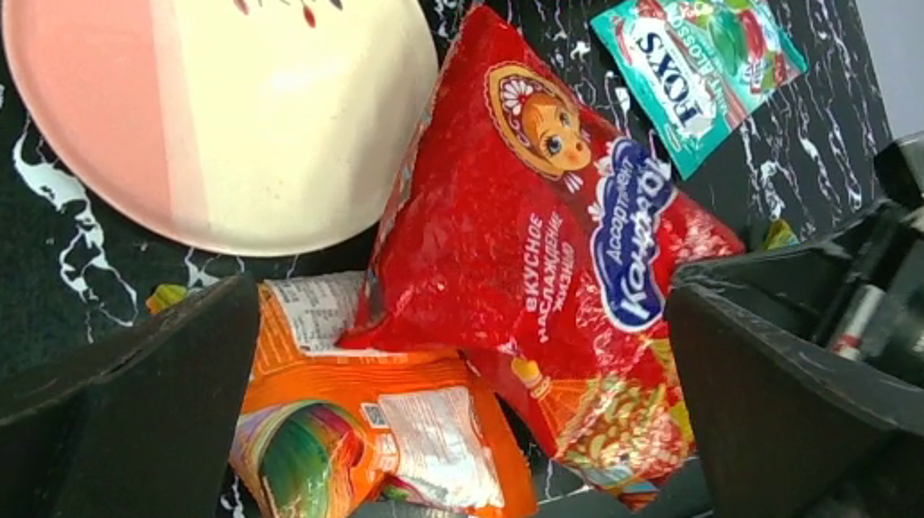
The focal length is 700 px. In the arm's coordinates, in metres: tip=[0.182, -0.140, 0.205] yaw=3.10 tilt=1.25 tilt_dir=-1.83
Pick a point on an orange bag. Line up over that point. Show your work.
Orange bag: pixel (339, 427)
Where the gripper would land: (219, 362)
Gap right in the image ≈ 0.034 m
Gap up in the image ≈ -0.027 m
Image right, in the arm's axes = (cos(yaw), sin(yaw)) = (cos(3.10), sin(3.10)) = (-0.999, 0.042)
Image up, in the arm's axes = (-sin(yaw), cos(yaw)) = (-0.042, -0.999)
Move = gap right × image right + gap up × image up = 0.034 × (-0.999, 0.042) + (-0.027) × (-0.042, -0.999) = (-0.033, 0.028) m
Target = tip + move = (0.182, -0.140) + (-0.033, 0.028) = (0.149, -0.112) m
Distance to move = √((-0.033)² + 0.028²) = 0.043 m
Already lined up (within 0.02 m)? 0.043 ≥ 0.02, so no
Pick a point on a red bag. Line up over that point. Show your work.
Red bag: pixel (535, 233)
Where the gripper would land: (219, 362)
Gap right in the image ≈ 0.116 m
Gap up in the image ≈ 0.061 m
Image right, in the arm's axes = (cos(yaw), sin(yaw)) = (cos(3.10), sin(3.10)) = (-0.999, 0.042)
Image up, in the arm's axes = (-sin(yaw), cos(yaw)) = (-0.042, -0.999)
Move = gap right × image right + gap up × image up = 0.116 × (-0.999, 0.042) + 0.061 × (-0.042, -0.999) = (-0.118, -0.056) m
Target = tip + move = (0.182, -0.140) + (-0.118, -0.056) = (0.064, -0.196) m
Distance to move = √((-0.118)² + (-0.056)²) = 0.131 m
Already lined up (within 0.02 m)? 0.131 ≥ 0.02, so no
